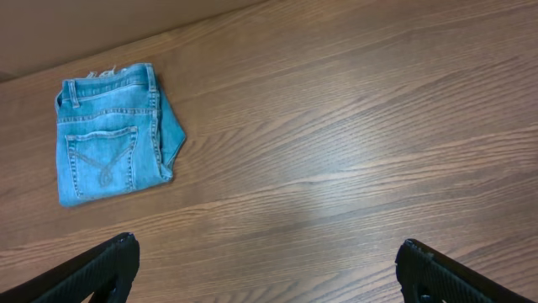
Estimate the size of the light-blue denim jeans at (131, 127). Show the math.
True size ≈ 22.3 cm
Edge pixels: (57, 145), (175, 117)
Size in the image = √((175 - 57)² + (145 - 117)²) = 121 px
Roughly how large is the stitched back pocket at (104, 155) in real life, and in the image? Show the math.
True size ≈ 11.8 cm
Edge pixels: (101, 131), (110, 195)
Size in the image = √((110 - 101)² + (195 - 131)²) = 65 px
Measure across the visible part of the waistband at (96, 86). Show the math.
True size ≈ 19.3 cm
Edge pixels: (57, 95), (154, 75)
Size in the image = √((154 - 57)² + (95 - 75)²) = 99 px
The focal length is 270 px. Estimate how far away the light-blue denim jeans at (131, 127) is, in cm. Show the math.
Distance from the camera = focal length · true size / size in the image = 270 · 22.3 / 121 = 49.8 cm
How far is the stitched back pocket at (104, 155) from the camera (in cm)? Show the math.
Distance from the camera = focal length · true size / size in the image = 270 · 11.8 / 65 = 49.0 cm
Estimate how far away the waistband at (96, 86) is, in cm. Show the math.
Distance from the camera = focal length · true size / size in the image = 270 · 19.3 / 99 = 52.6 cm
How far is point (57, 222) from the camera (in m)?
0.537
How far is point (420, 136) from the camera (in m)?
0.469
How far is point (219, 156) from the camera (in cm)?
51.5
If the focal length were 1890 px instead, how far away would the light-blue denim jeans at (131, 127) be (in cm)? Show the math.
Distance from the camera = focal length · true size / size in the image = 1890 · 22.3 / 121 = 348.3 cm
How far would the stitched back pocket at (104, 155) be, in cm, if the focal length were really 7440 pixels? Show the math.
Distance from the camera = focal length · true size / size in the image = 7440 · 11.8 / 65 = 1350.6 cm
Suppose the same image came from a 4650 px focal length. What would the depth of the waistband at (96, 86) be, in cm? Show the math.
Distance from the camera = focal length · true size / size in the image = 4650 · 19.3 / 99 = 906.5 cm
